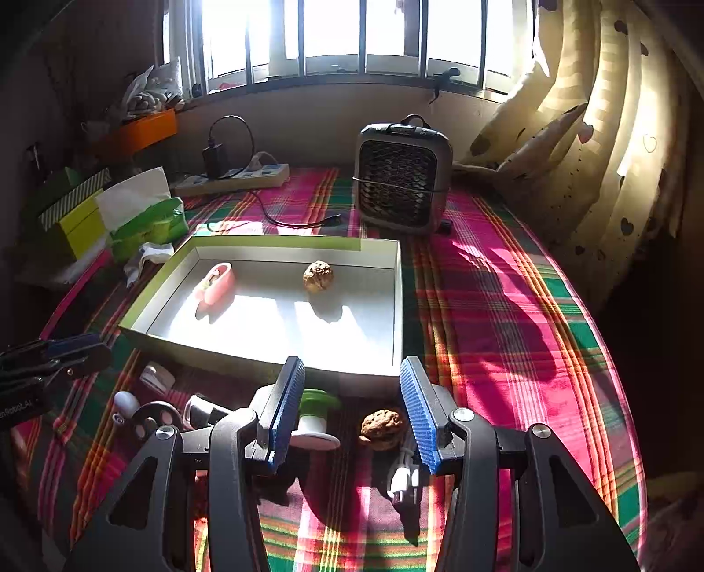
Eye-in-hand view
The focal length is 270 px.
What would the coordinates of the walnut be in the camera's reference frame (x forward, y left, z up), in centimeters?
[24.0, 2.8, 1.7]

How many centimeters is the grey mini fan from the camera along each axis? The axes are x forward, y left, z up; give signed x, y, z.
[27.9, -6.0, 13.6]

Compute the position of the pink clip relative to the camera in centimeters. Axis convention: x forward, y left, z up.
[24.3, 13.2, 1.3]

